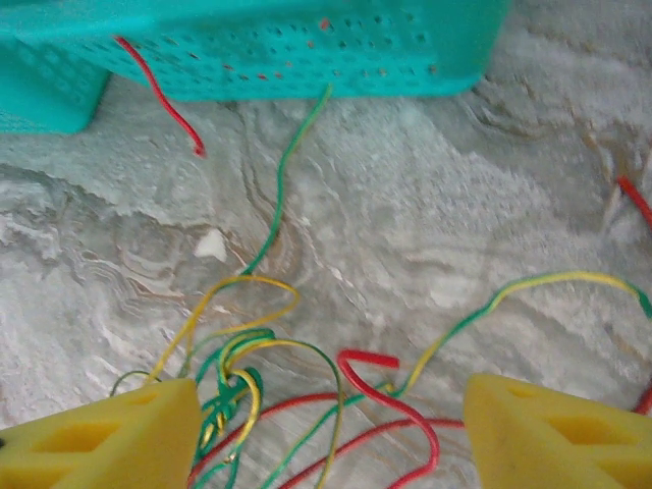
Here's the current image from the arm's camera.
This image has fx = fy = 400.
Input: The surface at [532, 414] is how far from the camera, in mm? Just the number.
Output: 71
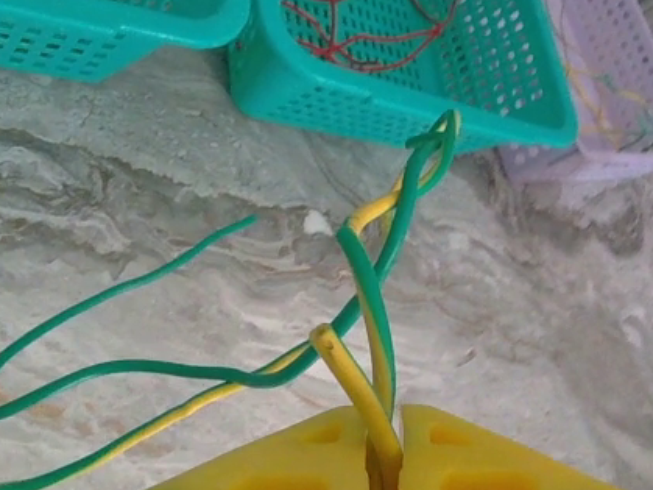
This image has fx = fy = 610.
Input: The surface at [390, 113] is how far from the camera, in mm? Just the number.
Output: 375
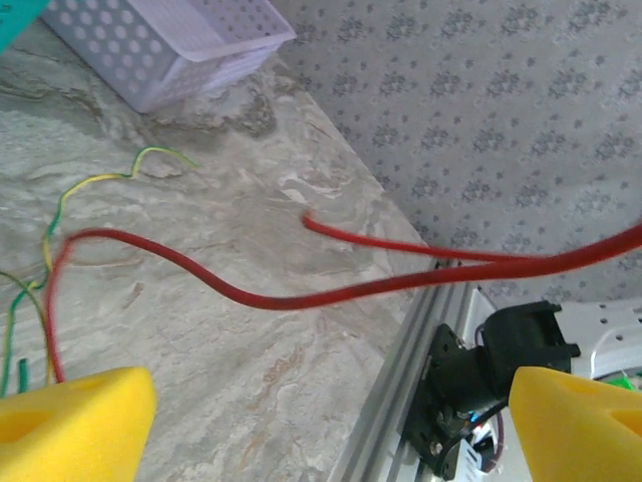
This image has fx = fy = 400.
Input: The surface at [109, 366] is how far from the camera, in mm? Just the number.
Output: 233
